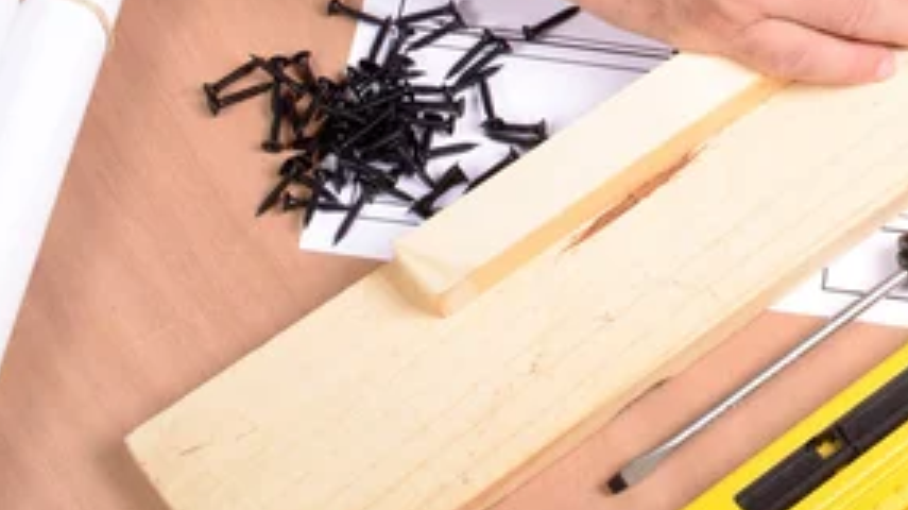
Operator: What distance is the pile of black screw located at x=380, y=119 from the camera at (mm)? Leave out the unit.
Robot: 1129
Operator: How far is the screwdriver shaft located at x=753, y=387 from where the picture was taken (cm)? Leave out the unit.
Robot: 107.8
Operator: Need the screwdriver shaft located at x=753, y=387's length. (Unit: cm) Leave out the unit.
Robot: 12.2
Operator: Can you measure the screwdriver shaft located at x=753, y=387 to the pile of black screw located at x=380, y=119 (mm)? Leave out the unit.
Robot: 170
